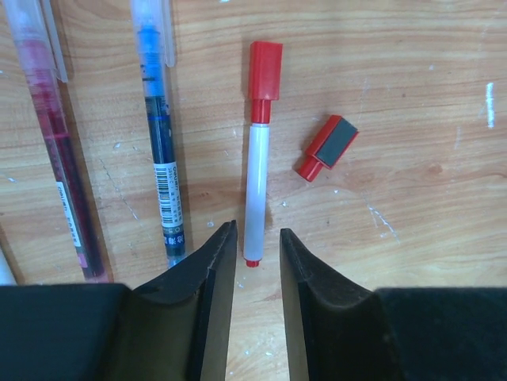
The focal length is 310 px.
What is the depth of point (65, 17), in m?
0.119
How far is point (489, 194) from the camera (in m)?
0.195
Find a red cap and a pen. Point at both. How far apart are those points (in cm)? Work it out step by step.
Red cap: pixel (264, 53), depth ≈ 12.8 cm
Pen: pixel (28, 16), depth ≈ 11.1 cm
Offset in the image plane ≈ 8.6 cm
Depth offset = 12.8 - 11.1 = 1.7 cm
Distance = sqrt(offset in the image plane^2 + depth offset^2) = sqrt(8.6^2 + 1.7^2) = 8.8 cm
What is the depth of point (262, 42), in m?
0.128
